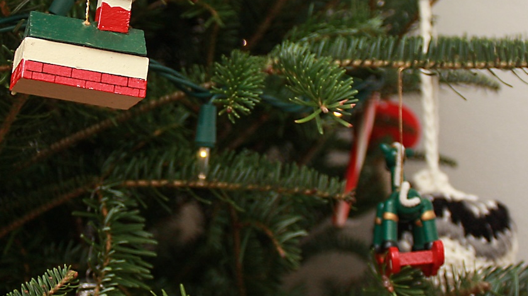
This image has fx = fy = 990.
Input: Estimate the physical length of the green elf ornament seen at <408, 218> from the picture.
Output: Around 2.7 inches.
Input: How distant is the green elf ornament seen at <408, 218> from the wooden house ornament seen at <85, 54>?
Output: Around 9.4 inches.
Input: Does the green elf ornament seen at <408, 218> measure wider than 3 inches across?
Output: No.
